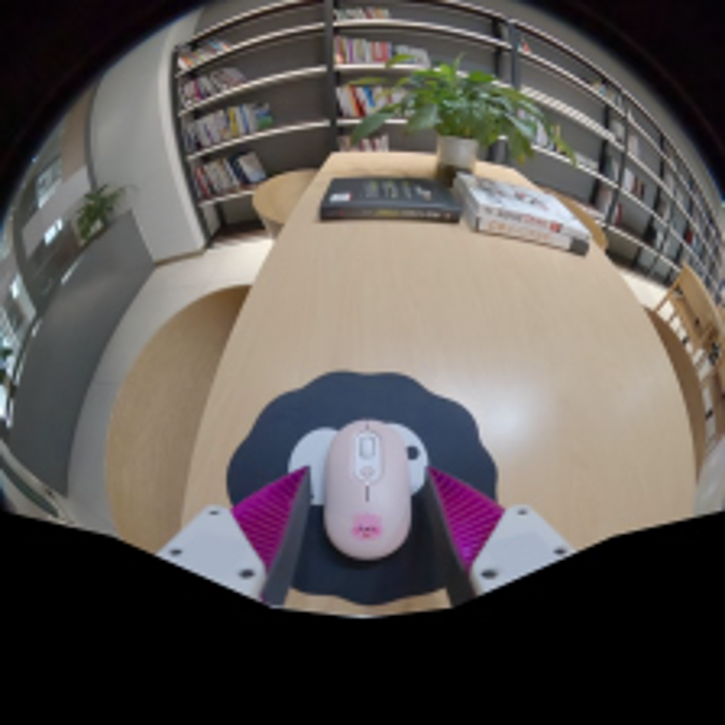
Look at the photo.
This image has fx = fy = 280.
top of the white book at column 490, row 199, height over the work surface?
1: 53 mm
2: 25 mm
1
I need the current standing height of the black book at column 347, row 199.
31 mm
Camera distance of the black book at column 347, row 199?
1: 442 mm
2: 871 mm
1
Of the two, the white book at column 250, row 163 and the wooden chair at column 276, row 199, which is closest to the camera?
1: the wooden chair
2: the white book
1
